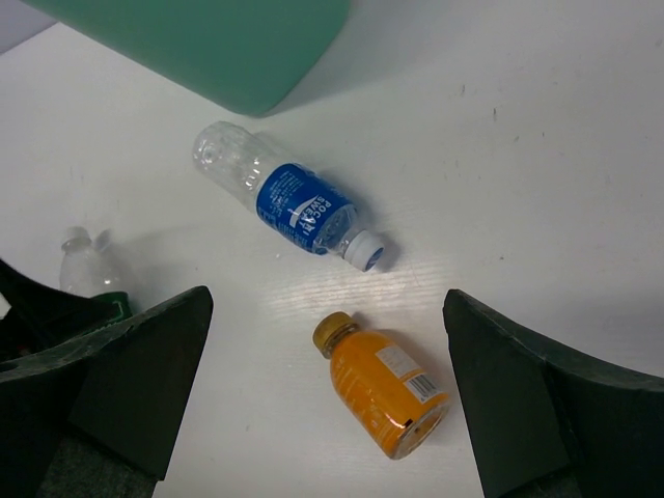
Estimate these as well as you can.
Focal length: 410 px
[INFO] the surface at x=521, y=369 ↔ the surface at x=236, y=178 distance: 12.9 inches
[INFO] the surface at x=309, y=112 ↔ the surface at x=154, y=56 distance: 6.1 inches
[INFO] the surface at x=424, y=46 ↔ the surface at x=292, y=437 distance: 15.3 inches
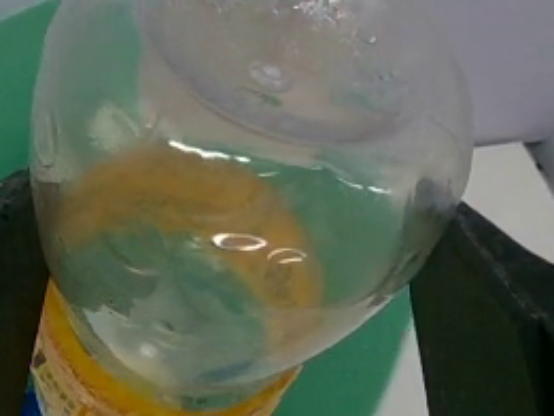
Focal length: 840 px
[INFO] the surface at x=81, y=238 ↔ the surface at x=206, y=126 distance: 1.0 inches
[INFO] the surface at x=249, y=164 ↔ the surface at x=28, y=274 distance: 1.6 inches
[INFO] the surface at x=98, y=249 ↔ the surface at x=480, y=11 distance: 18.3 inches
